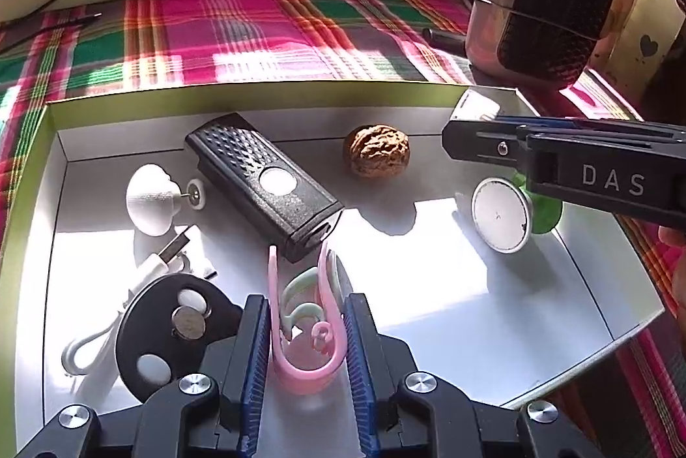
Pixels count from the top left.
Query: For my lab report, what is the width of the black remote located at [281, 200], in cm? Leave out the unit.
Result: 2.8
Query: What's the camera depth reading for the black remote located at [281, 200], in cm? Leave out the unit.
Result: 14.2
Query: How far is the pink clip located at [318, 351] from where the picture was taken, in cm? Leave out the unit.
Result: 11.2
